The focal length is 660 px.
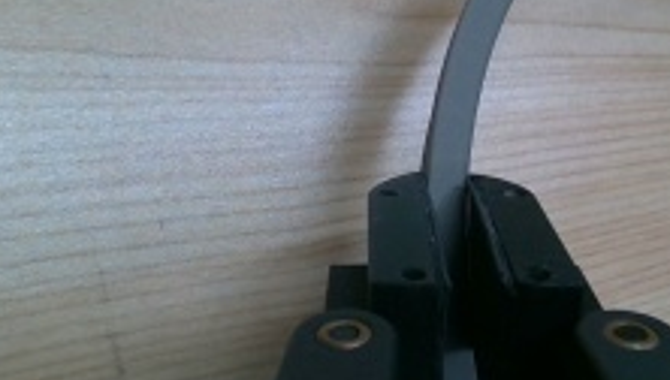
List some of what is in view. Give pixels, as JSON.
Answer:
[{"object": "grey ring", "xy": [596, 1]}]

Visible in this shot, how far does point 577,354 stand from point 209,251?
0.221ft

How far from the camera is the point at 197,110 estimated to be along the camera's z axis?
0.393 feet

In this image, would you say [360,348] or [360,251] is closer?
[360,348]

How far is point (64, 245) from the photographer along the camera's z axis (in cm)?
10.8

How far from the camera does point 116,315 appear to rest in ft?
0.358

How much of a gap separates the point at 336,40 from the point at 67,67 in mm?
50

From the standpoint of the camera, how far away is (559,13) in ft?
0.510

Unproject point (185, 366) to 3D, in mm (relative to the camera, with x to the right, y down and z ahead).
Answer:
(-25, 30, 111)

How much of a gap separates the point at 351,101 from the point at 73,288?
0.061 metres

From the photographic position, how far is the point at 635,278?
150 millimetres

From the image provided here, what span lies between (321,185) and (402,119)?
23 mm

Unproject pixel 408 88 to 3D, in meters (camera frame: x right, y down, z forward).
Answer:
(0.016, -0.021, 0.136)

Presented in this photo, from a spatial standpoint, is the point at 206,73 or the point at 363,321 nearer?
the point at 363,321

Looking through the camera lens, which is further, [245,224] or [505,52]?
[505,52]

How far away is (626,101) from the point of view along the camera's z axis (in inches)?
6.25

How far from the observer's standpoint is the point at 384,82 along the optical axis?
13.5 cm

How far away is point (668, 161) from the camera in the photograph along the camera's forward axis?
16.0 cm
